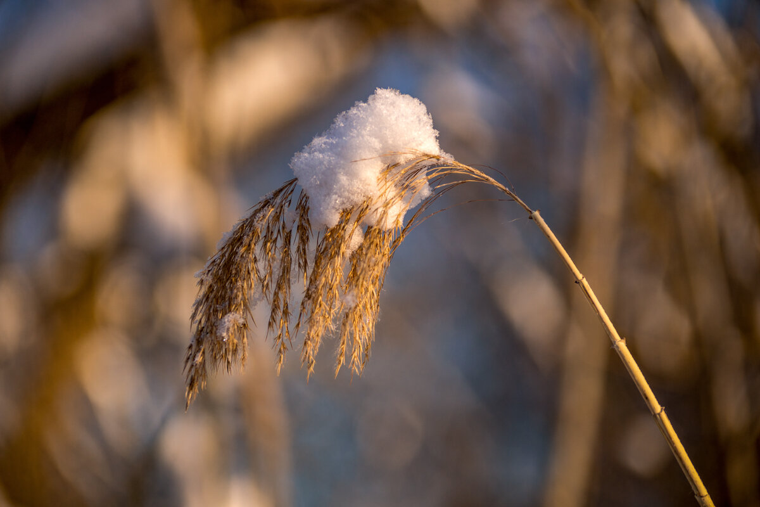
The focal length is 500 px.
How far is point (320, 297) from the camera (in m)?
0.27
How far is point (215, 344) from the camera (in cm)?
27.7
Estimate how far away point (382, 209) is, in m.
0.27
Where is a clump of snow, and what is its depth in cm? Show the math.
Position in the image: (365, 156)
Edges: (310, 204), (424, 105)
Span in pixels = sqrt((424 - 310)^2 + (204 - 105)^2) = 151 px
Physical span ≈ 8.0 cm
Distance = focal length * physical span / span in pixels = 500 * 8.0 / 151 = 26.5 cm
